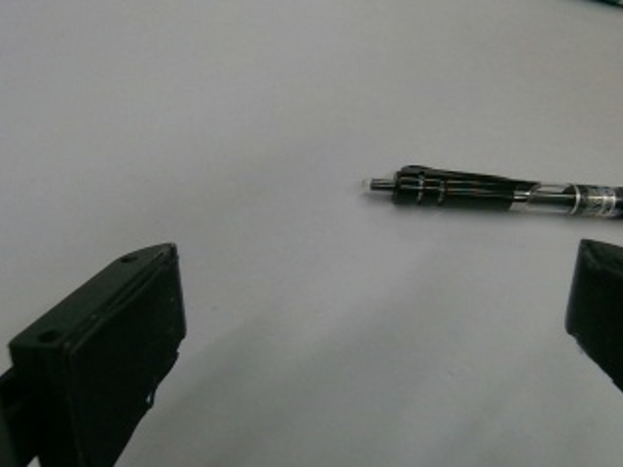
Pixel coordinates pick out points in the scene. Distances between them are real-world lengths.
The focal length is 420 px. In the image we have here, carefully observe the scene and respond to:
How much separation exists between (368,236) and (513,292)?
5.2 cm

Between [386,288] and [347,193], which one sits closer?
[386,288]

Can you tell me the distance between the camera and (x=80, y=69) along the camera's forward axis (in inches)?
7.49

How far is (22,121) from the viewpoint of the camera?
17.0cm

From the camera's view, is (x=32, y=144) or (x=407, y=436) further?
(x=32, y=144)

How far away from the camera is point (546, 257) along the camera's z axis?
0.479ft

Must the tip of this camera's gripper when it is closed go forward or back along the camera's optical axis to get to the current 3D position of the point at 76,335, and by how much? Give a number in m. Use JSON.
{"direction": "back", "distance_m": 0.053}

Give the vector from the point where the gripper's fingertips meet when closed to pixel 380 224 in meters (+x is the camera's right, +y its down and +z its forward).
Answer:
(0.010, -0.011, 0.038)

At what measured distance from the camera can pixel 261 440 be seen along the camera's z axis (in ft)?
0.361

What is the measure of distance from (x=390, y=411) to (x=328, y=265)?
49 mm

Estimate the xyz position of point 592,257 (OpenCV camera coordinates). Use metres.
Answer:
(0.054, 0.005, 0.078)

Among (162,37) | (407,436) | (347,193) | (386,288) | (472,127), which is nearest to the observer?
(407,436)

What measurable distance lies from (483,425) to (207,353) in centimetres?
8.0

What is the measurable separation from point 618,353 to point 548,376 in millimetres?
54

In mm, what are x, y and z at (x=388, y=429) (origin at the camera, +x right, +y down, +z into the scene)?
(21, 53, 113)

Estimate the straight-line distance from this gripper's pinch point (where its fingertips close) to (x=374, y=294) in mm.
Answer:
26

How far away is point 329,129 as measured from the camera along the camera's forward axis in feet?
0.581

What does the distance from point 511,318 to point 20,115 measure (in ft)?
0.650

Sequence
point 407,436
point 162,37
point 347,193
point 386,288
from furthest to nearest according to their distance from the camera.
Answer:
point 162,37 → point 347,193 → point 386,288 → point 407,436

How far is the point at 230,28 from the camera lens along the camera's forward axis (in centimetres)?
21.4

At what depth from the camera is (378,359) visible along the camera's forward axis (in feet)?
0.405

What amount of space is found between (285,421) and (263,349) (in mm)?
21

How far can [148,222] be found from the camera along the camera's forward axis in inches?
5.77

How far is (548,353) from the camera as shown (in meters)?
0.126

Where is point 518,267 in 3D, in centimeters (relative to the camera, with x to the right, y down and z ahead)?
(7.2, 1.2, 14.3)

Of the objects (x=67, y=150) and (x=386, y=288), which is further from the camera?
(x=67, y=150)

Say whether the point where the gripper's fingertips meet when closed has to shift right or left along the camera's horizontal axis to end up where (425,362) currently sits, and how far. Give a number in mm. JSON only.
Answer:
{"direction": "right", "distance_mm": 19}
